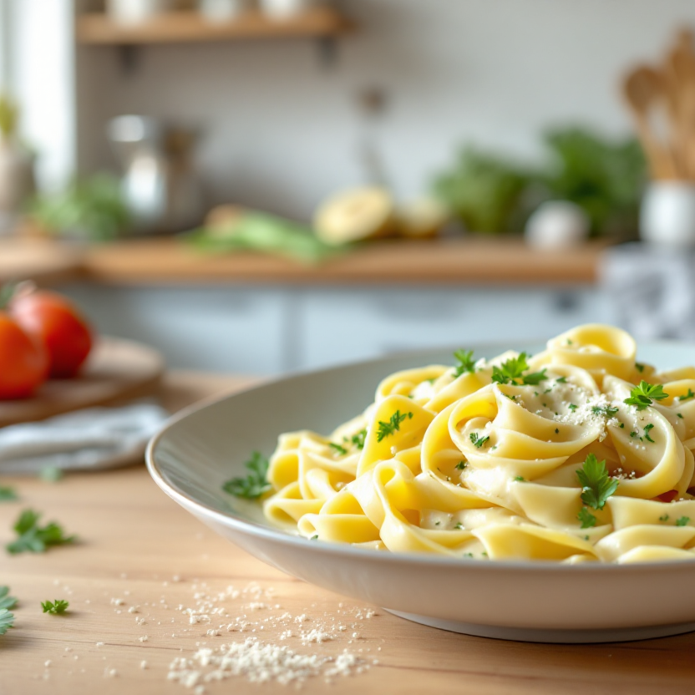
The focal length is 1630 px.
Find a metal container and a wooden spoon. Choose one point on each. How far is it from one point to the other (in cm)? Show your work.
Metal container: at (158, 173), depth ≈ 229.8 cm
Wooden spoon: at (640, 112), depth ≈ 215.3 cm
Gap in the image plane ≈ 65.2 cm
Depth gap = 229.8 − 215.3 = 14.5 cm
Distance = √(gap in the image plane² + depth gap²) = √(65.2² + 14.5²) = 66.8 cm
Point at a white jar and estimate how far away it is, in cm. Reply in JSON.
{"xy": [679, 215], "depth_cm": 200.1}
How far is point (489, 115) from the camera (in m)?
2.35
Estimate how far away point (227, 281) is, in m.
2.03
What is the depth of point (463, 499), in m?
1.01
